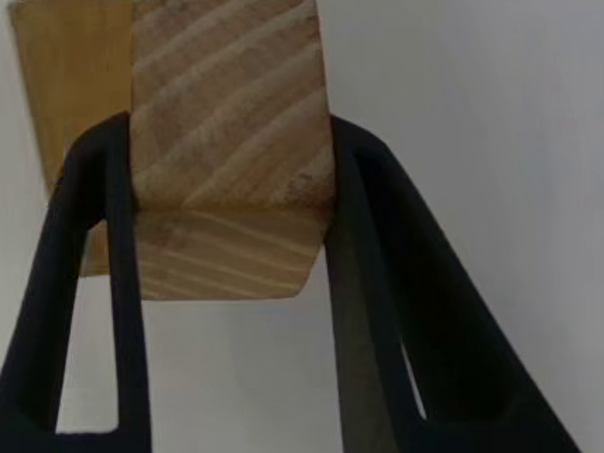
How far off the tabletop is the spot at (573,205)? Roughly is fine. Approx. 0 centimeters.
